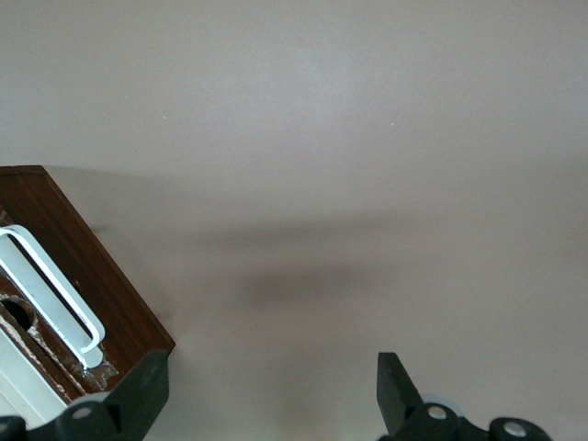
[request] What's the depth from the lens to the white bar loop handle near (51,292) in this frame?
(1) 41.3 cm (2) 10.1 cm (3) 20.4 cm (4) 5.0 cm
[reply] 1
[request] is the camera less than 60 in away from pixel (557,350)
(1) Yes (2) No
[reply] 1
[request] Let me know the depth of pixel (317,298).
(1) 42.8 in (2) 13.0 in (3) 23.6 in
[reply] 3
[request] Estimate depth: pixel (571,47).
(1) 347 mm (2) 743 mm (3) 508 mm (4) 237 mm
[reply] 3
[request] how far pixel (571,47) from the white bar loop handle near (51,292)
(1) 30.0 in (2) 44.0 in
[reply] 1
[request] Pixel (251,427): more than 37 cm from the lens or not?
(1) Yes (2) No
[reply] 1
